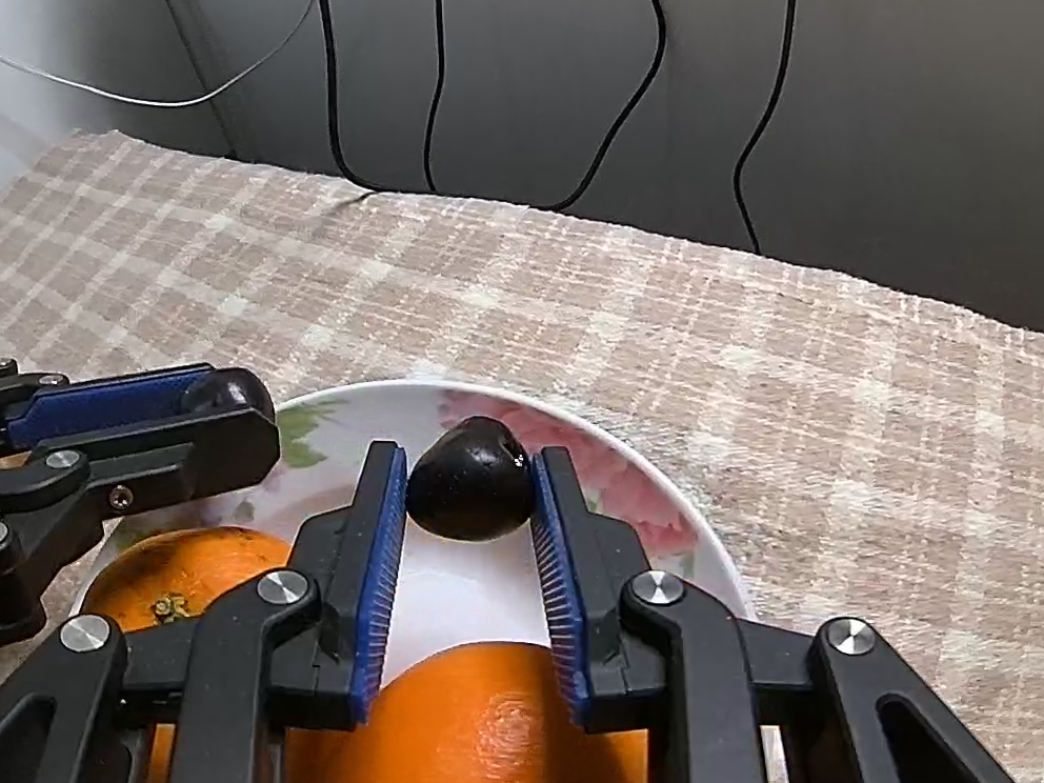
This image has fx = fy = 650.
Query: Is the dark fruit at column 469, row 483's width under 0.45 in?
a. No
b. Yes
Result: a. No
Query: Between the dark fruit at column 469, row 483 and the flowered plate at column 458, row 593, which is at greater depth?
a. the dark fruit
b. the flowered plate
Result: b. the flowered plate
